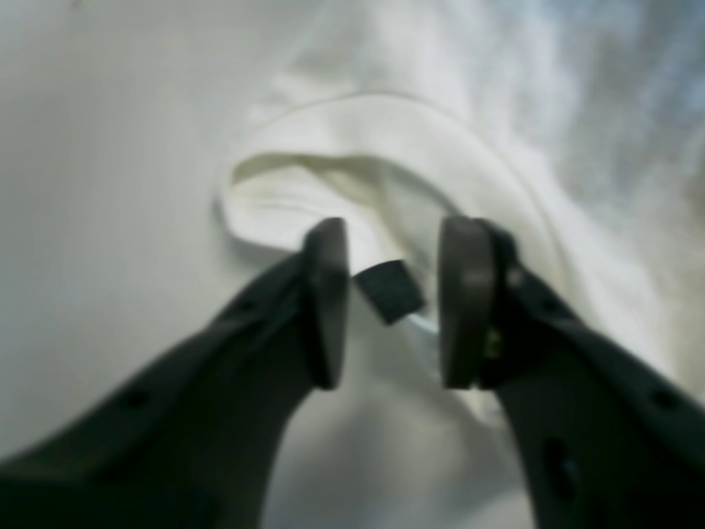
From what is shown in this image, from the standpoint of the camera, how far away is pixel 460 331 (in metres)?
0.085

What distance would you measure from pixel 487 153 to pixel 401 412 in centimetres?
12.0

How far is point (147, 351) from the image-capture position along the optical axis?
21.3 cm

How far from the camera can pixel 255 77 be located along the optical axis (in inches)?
6.97

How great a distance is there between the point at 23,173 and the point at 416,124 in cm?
19.3

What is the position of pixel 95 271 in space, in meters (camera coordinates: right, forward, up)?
(-0.124, 0.213, -0.004)

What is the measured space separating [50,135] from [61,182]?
22 mm

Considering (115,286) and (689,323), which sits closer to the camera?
(689,323)

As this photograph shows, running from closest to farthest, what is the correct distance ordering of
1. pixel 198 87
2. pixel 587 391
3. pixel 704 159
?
pixel 587 391, pixel 704 159, pixel 198 87

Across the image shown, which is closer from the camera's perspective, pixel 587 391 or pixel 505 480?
pixel 587 391

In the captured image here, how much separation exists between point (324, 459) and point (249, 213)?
123 mm

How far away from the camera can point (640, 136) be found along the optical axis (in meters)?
0.139

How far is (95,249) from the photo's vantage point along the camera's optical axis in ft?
0.691

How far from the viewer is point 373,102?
160 millimetres

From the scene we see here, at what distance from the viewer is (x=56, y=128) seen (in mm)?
206

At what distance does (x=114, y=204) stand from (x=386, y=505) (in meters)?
0.194

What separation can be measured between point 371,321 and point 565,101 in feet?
0.395

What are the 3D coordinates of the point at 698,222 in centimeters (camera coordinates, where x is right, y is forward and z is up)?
(13.5, 13.9, 1.7)

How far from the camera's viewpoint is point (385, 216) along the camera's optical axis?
15.8 centimetres

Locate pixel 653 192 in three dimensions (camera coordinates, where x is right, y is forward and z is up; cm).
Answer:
(11.7, 14.1, 2.8)

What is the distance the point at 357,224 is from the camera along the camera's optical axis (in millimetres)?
158

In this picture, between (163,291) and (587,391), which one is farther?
(163,291)

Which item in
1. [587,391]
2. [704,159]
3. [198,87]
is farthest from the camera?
[198,87]
